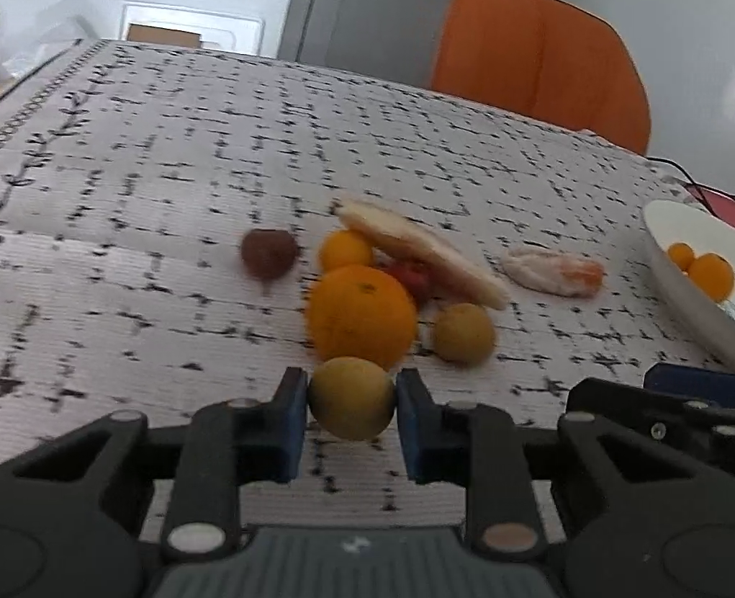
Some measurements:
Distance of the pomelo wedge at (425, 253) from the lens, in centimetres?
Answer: It's 24.0 cm away.
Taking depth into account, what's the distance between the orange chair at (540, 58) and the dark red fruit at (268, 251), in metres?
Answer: About 0.800 m apart.
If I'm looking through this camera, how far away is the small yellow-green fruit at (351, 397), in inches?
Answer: Its depth is about 5.3 in.
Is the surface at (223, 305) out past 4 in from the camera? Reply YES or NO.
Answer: YES
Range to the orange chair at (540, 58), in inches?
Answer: Roughly 32.7 in.
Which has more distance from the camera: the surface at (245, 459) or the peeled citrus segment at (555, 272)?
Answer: Looks like the peeled citrus segment at (555, 272).
